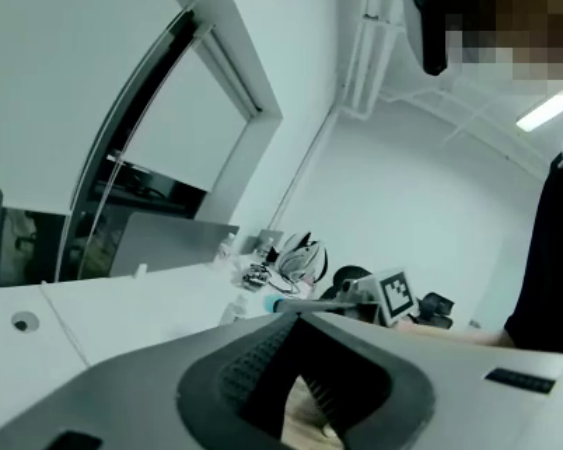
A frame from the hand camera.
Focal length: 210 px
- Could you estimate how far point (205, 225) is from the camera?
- 93.8 centimetres
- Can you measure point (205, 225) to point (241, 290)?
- 37.3 centimetres
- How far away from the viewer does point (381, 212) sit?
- 230.4 centimetres
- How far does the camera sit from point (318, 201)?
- 242.8 centimetres
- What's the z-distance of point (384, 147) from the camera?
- 230.0 centimetres
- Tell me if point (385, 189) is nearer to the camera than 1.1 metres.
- No
